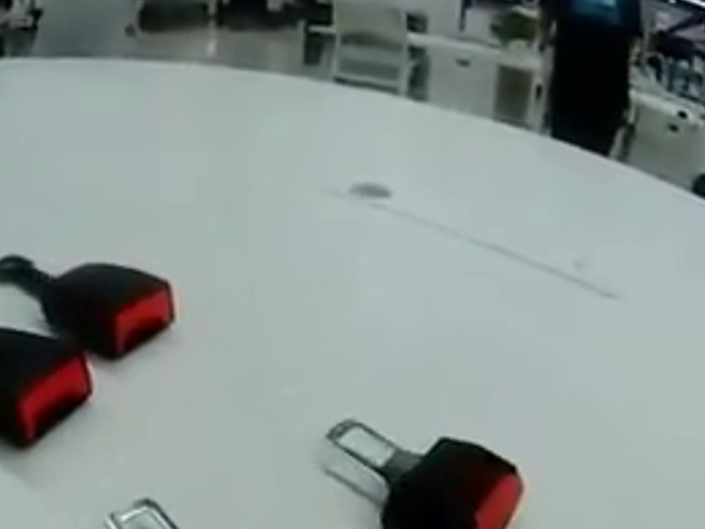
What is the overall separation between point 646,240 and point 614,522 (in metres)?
0.466

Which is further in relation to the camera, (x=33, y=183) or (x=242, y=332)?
(x=33, y=183)

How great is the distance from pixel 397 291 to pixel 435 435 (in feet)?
0.472

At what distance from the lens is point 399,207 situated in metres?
0.559

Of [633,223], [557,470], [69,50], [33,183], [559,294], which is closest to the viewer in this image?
[557,470]

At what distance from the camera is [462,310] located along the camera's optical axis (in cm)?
39.6

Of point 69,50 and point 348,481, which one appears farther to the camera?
point 69,50

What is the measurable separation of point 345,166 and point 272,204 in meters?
0.161

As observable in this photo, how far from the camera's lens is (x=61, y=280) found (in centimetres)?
31.4

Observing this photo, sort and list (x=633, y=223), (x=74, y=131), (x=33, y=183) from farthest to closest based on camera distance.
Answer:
1. (x=74, y=131)
2. (x=633, y=223)
3. (x=33, y=183)

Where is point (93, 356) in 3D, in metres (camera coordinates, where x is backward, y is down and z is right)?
(-0.293, 0.050, -0.144)

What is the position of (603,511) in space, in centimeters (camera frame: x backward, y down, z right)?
(-24.9, 11.0, 13.4)

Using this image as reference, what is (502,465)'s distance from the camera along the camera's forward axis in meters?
0.228

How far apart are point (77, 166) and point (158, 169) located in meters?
0.100

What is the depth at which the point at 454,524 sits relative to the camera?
0.201 metres

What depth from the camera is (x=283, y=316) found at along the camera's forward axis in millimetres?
358

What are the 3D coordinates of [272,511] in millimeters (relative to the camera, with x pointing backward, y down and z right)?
(-221, 101, -30)

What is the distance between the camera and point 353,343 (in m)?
0.342

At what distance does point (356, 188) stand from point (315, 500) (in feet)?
1.318

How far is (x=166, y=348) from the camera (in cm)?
31.0

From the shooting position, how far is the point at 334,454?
257 mm

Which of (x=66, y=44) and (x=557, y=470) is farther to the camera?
(x=66, y=44)

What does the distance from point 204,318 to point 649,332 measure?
346 millimetres
